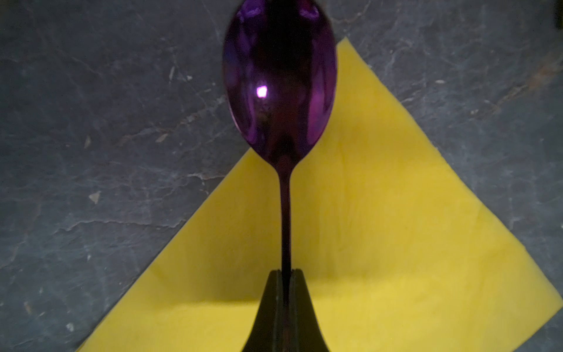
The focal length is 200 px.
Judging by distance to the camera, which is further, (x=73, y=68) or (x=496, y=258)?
(x=496, y=258)

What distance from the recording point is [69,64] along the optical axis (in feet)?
0.281

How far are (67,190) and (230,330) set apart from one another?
4.07 inches

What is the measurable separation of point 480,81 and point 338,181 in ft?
0.281

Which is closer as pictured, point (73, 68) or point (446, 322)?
point (73, 68)

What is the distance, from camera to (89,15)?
84mm

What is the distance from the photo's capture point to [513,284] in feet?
0.379

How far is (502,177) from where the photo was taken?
10.7cm

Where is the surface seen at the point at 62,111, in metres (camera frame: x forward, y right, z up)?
(0.088, -0.100, 0.024)

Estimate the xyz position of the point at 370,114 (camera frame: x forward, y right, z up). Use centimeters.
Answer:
(9.5, 4.1, 2.5)

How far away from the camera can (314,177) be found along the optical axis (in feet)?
0.320

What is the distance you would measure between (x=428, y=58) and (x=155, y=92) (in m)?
0.130

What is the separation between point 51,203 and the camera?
0.093 metres

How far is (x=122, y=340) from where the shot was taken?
102 millimetres

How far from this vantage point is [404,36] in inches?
3.67

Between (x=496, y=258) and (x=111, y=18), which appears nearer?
(x=111, y=18)

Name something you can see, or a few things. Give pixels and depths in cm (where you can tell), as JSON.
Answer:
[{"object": "dark-purple spoon", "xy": [279, 82]}, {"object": "yellow paper napkin", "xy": [380, 238], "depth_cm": 10.4}]

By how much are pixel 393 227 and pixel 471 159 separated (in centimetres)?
5.3
